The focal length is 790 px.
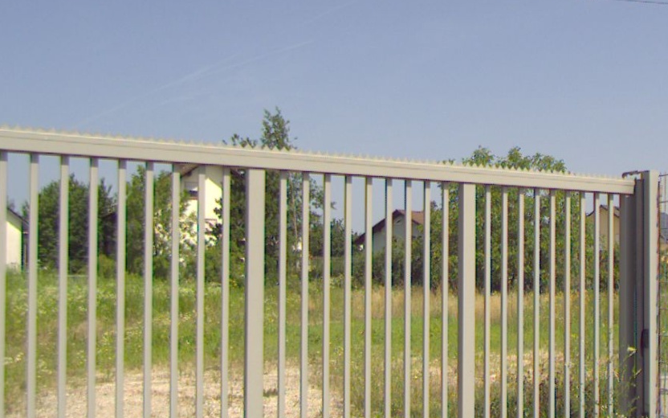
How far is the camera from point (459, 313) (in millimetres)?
5364

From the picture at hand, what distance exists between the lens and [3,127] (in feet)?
14.4

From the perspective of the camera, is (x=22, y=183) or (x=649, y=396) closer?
(x=22, y=183)

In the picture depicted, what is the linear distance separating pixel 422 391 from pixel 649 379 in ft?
10.1

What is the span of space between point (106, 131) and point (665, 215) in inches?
156

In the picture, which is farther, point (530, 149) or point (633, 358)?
point (530, 149)

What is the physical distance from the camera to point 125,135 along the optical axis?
15.1 feet

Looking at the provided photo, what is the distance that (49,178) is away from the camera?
4.48 metres

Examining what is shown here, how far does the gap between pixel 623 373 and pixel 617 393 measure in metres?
0.18

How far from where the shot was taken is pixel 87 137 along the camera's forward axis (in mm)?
4494

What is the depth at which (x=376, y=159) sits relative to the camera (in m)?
5.16

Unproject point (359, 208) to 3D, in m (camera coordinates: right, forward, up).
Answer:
(0.18, 5.18, 0.00)

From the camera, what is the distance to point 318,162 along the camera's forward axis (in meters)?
5.03

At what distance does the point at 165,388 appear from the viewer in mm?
9709

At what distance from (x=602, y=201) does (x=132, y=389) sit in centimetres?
613

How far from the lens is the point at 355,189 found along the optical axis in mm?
5108

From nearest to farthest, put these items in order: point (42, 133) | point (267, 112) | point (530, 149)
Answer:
1. point (42, 133)
2. point (530, 149)
3. point (267, 112)

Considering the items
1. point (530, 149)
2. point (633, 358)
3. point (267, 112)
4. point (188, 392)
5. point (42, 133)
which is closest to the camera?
point (42, 133)

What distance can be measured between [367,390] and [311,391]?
0.94m

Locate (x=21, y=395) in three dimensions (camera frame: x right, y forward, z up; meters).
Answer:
(-3.34, 9.11, -1.97)

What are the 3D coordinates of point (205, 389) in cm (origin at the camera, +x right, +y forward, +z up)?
(-142, 915, -197)

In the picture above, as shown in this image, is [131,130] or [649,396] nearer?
[131,130]

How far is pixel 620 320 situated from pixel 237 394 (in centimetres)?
464
